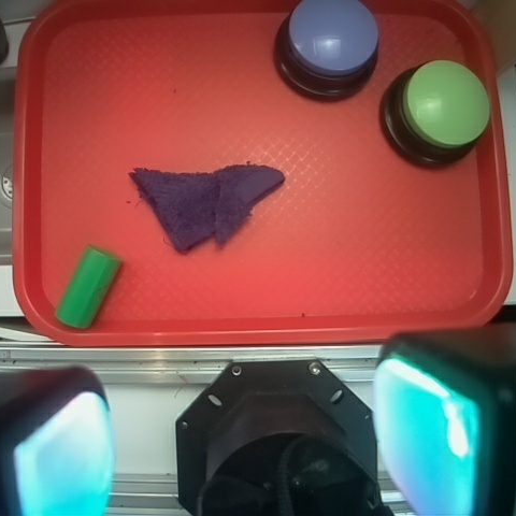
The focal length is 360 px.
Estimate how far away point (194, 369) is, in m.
0.278
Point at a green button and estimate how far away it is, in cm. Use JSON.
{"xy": [444, 104], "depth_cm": 26.6}
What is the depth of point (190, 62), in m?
0.298
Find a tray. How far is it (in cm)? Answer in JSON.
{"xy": [371, 291], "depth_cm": 29.2}
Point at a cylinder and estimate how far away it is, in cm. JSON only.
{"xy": [88, 287], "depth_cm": 26.8}
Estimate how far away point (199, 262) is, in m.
0.292
